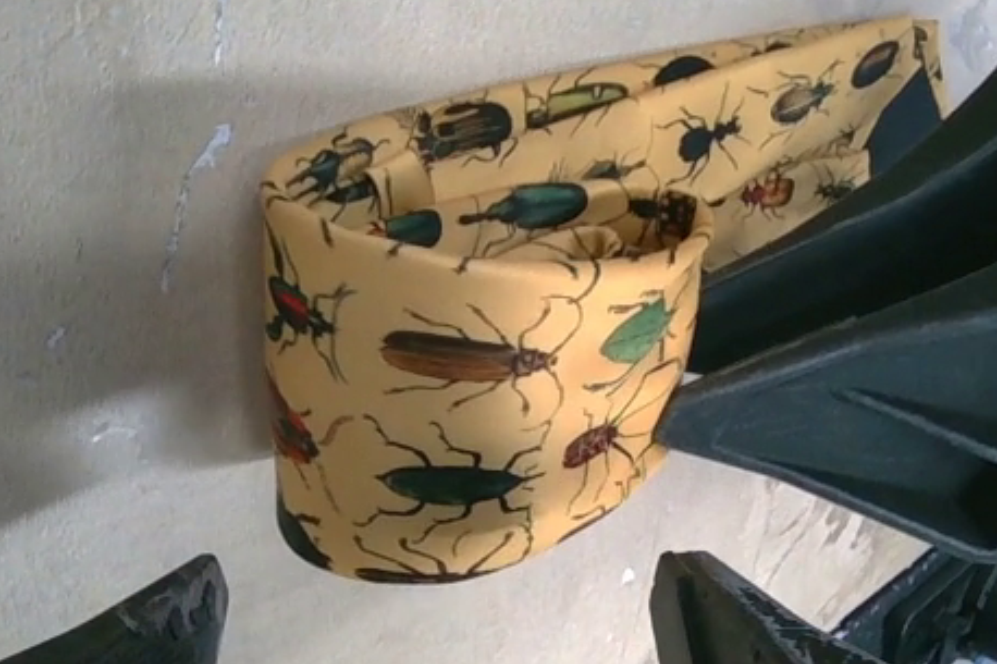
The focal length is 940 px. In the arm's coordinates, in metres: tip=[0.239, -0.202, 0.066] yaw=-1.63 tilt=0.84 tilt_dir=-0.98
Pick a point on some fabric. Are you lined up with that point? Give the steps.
Fabric: at (501, 223)
Where the gripper would land if lowered vertically: (395, 536)
Offset right in the image ~ 0.042 m
Offset up in the image ~ 0.047 m
Image right, in the arm's axes = (cos(yaw), sin(yaw)) = (cos(-1.63), sin(-1.63)) = (-0.059, -0.998)
Image up, in the arm's axes = (-sin(yaw), cos(yaw)) = (0.998, -0.059)
Move = offset right * image right + offset up * image up = 0.042 * (-0.059, -0.998) + 0.047 * (0.998, -0.059) = (0.044, -0.045) m
Goal = tip + move = (0.239, -0.202) + (0.044, -0.045) = (0.283, -0.247) m
Length of the move = sqrt(0.044**2 + (-0.045)**2) = 0.063 m
Lined up (within 0.02 m)? 0.063 >= 0.02, so no
